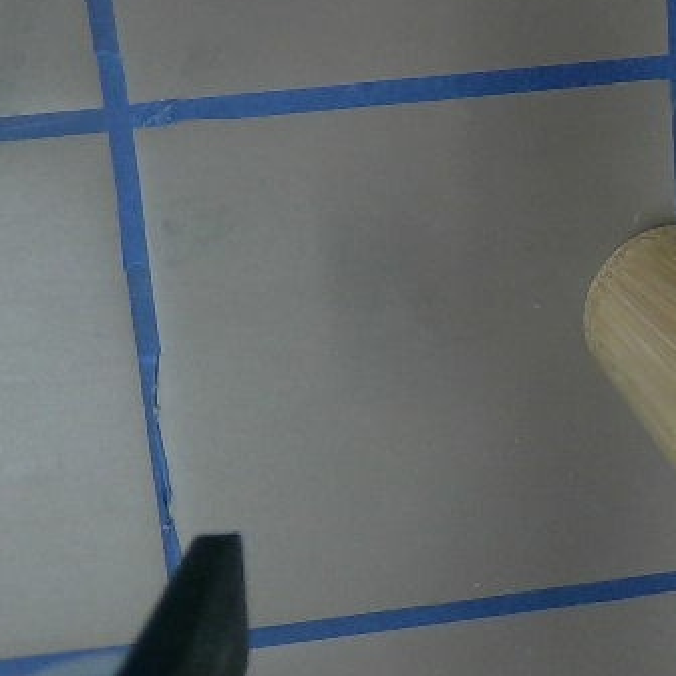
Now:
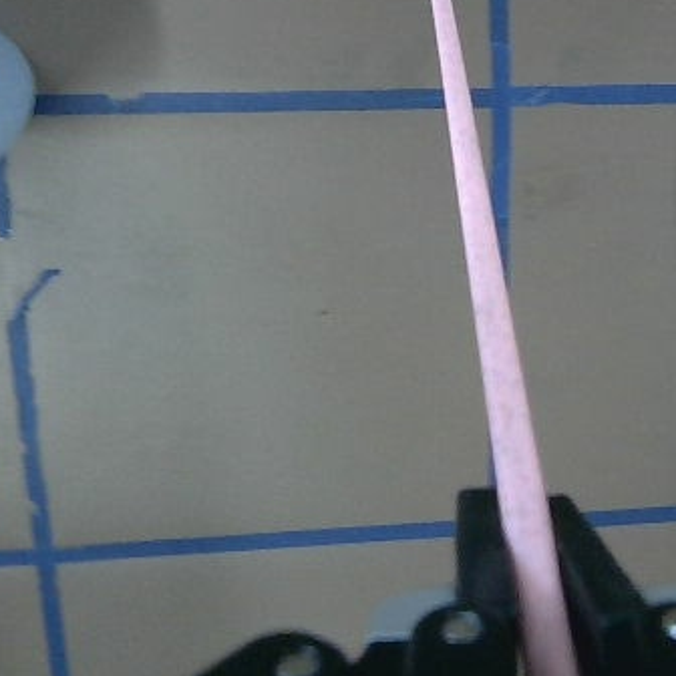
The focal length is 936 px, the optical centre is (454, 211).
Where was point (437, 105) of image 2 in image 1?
[39, 134]
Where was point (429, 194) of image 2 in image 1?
[46, 241]
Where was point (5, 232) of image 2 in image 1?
out of view
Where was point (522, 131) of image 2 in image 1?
[150, 157]
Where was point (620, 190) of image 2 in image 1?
[286, 219]
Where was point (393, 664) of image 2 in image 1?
on the gripper
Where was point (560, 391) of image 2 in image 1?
[248, 472]
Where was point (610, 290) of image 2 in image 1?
[293, 344]
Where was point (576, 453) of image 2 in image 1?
[281, 548]
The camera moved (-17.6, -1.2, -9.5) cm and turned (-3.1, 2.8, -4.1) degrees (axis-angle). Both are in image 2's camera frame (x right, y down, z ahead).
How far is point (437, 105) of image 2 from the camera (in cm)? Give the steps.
In image 1: (39, 134)
Lens distortion: small
With the camera's turn undone = (39, 134) rotated by (3.1, -2.8, 4.1) degrees = (-11, 48)
Disparity in x = -11 - 437 = -448 px
Pixels from centre = -11 - 454 = -465 px
Depth = (focal length * move right - pixels from centre * move ahead) / disparity = (936 * (-17.6) - (-465) * (-9.5)) / (-448) = (-16473.6 - 4417.5) / (-448) = -20891.1 / (-448) = 46.6 cm
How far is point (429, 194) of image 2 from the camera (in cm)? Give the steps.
In image 1: (46, 241)
Lens distortion: small
With the camera's turn undone = (46, 241) rotated by (3.1, -2.8, 4.1) degrees = (-9, 159)
Disparity in x = -9 - 429 = -438 px
Pixels from centre = -9 - 454 = -463 px
Depth = (focal length * move right - pixels from centre * move ahead) / disparity = (936 * (-17.6) - (-463) * (-9.5)) / (-438) = (-16473.6 - 4398.5) / (-438) = -20872.1 / (-438) = 47.7 cm
